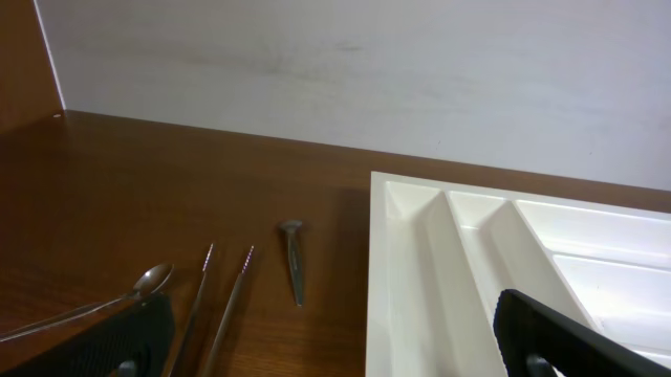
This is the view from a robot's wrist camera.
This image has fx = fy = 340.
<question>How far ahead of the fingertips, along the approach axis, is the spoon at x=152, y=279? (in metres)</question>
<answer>about 0.167 m</answer>
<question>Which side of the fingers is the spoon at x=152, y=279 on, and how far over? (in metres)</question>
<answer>0.166 m to the left</answer>
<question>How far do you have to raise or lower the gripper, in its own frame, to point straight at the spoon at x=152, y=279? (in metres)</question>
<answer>0.135 m down</answer>
